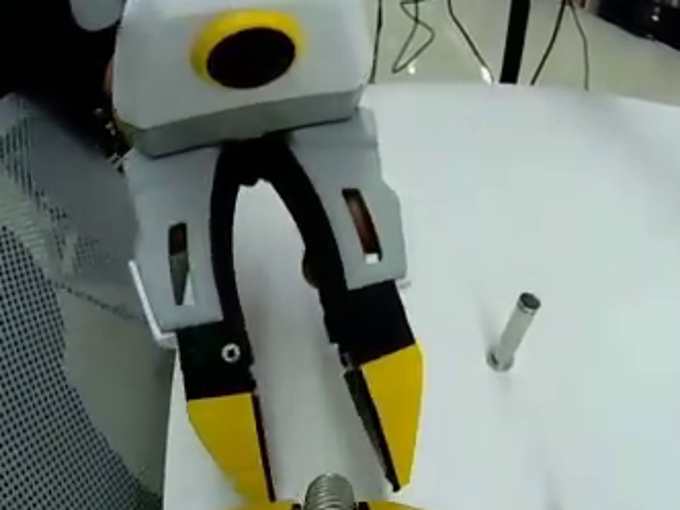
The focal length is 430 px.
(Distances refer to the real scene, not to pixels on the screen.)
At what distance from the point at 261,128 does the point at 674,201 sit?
0.419m

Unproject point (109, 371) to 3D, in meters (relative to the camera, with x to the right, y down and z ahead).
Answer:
(-0.143, 0.069, 0.235)

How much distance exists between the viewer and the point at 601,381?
0.220 metres

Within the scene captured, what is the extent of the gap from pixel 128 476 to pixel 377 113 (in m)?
0.392

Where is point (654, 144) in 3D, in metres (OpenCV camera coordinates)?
(0.378, -0.148, 0.412)

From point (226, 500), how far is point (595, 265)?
291mm

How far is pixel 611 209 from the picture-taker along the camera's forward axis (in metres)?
0.327

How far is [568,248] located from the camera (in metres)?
0.296

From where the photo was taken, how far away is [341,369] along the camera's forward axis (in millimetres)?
238

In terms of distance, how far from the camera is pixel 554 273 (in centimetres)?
28.0

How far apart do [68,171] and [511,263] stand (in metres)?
0.299

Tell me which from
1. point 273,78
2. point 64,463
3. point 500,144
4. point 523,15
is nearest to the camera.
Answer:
point 273,78

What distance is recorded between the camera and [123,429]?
0.224 metres

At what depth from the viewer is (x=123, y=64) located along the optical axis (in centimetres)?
8.8

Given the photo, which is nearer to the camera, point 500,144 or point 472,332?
point 472,332

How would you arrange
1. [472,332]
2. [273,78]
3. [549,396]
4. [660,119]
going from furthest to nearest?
[660,119] → [472,332] → [549,396] → [273,78]

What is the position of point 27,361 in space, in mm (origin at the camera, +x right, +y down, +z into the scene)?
(-161, 50, 177)

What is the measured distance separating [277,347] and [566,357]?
0.177m

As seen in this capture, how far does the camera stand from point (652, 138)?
0.422 meters

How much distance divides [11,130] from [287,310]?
204 mm

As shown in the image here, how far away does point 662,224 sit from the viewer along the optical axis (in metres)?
0.317

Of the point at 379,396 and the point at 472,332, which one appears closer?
the point at 379,396

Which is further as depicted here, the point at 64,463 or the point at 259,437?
the point at 64,463
